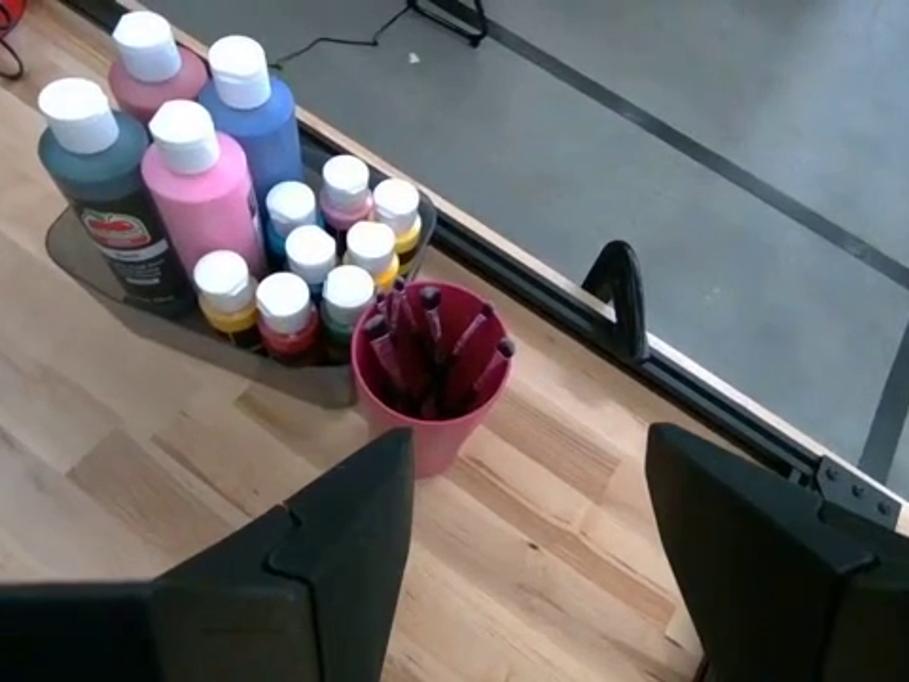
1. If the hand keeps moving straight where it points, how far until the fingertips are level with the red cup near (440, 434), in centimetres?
Around 16.8 centimetres
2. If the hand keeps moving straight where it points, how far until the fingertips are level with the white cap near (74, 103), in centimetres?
Around 20.4 centimetres
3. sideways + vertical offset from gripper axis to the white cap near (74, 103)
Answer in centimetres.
20.0 centimetres left, 6.0 centimetres up
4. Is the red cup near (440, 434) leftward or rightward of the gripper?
Left
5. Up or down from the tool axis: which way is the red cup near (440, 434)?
Down
